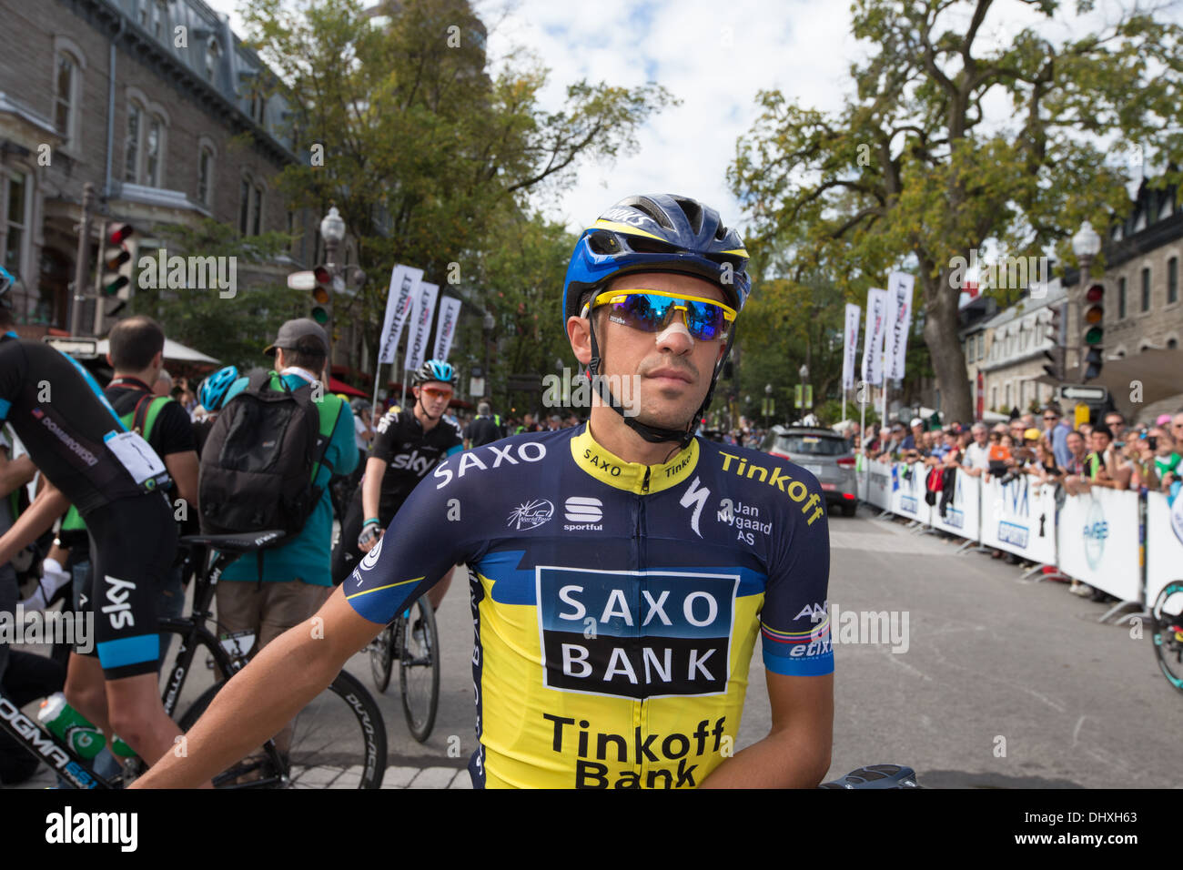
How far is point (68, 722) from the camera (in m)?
3.350
